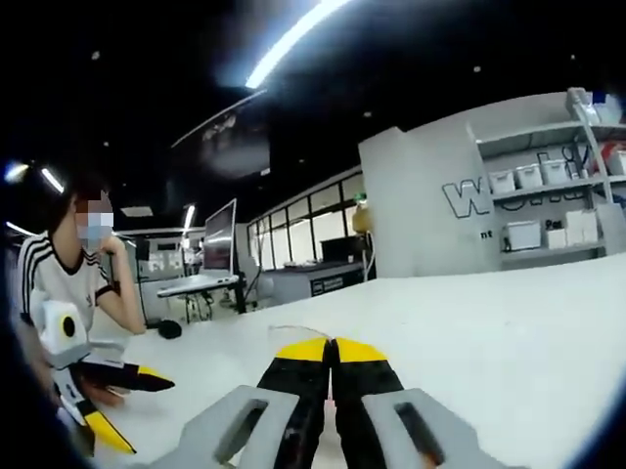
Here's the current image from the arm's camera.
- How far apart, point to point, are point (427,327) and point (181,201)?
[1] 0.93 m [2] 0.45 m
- [1] 0.93 m
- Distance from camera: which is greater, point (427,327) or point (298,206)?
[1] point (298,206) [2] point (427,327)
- [1] point (298,206)
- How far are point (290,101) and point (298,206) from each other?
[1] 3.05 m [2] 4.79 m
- [1] 3.05 m
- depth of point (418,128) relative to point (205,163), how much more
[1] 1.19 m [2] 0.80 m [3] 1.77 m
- [3] 1.77 m
